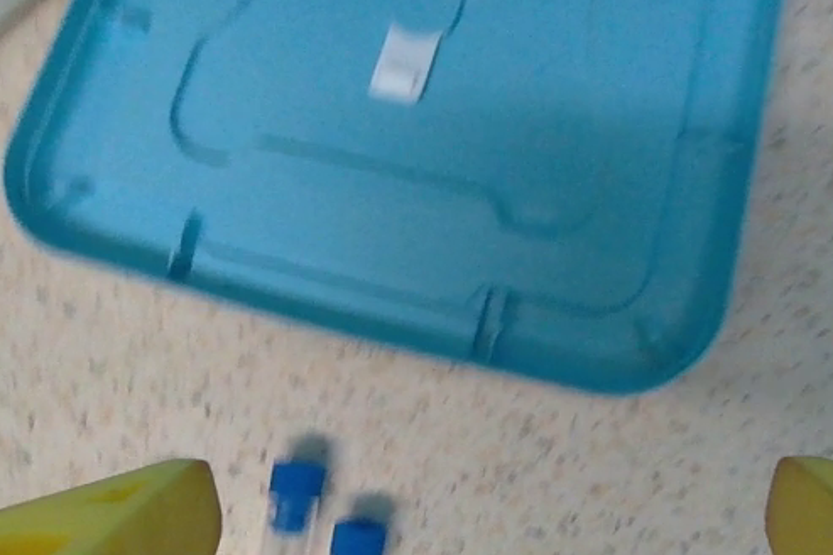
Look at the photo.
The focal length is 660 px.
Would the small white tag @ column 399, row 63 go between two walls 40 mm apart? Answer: yes
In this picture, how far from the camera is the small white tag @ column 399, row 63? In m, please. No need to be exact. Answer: 0.24 m
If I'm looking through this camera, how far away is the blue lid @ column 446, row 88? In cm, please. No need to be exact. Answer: 23 cm
